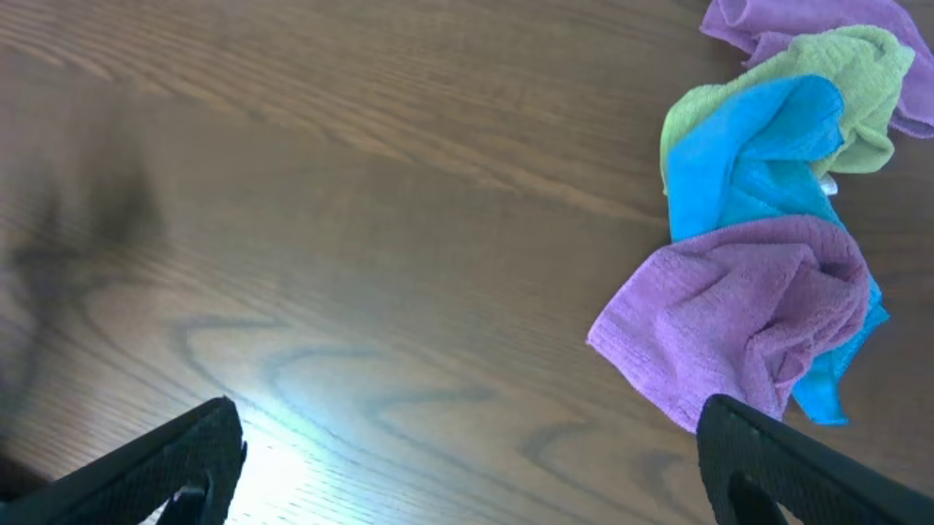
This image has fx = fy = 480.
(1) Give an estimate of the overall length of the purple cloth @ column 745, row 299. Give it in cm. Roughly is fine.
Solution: 19 cm
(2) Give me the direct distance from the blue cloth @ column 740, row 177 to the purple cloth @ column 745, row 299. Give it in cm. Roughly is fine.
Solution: 10 cm
